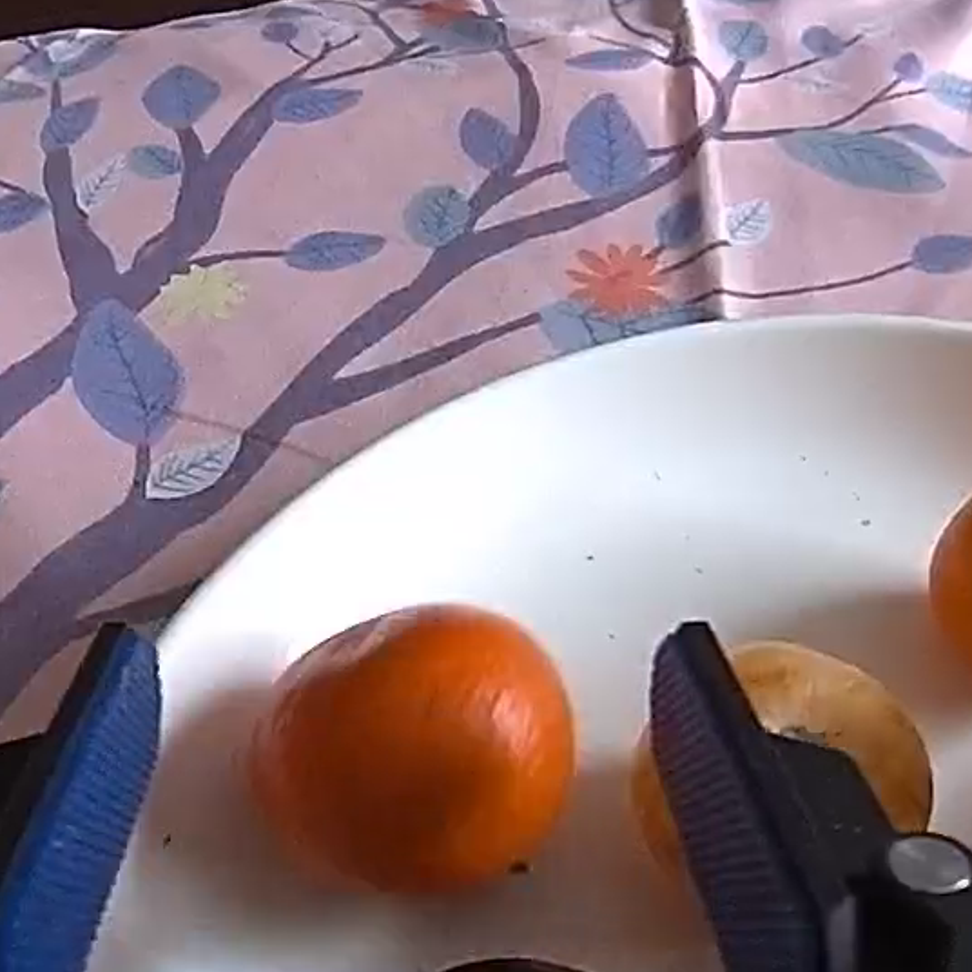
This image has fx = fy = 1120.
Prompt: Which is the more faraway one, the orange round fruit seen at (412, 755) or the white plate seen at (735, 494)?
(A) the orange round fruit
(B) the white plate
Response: B

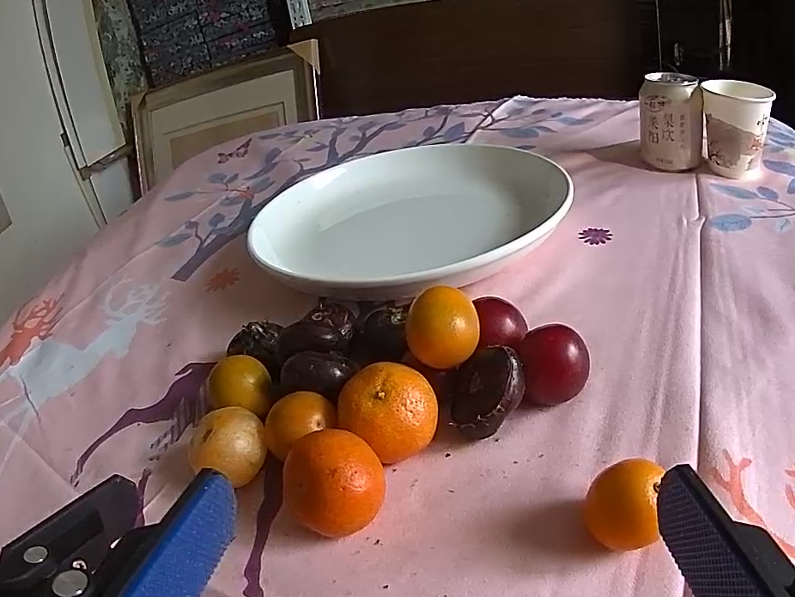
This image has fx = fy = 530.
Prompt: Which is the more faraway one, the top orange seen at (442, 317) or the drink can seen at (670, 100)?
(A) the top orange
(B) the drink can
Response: B

